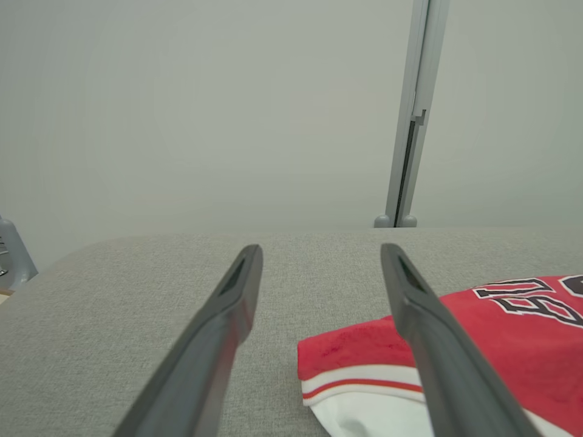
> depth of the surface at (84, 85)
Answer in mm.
I'd estimate 674 millimetres.
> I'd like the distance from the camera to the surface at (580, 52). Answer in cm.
Maybe 57.2 centimetres.
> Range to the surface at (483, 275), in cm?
30.9 centimetres, roughly.
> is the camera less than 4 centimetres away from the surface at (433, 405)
No.
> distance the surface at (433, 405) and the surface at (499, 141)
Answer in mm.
~809 millimetres
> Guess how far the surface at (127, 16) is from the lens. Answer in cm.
About 61.4 centimetres.
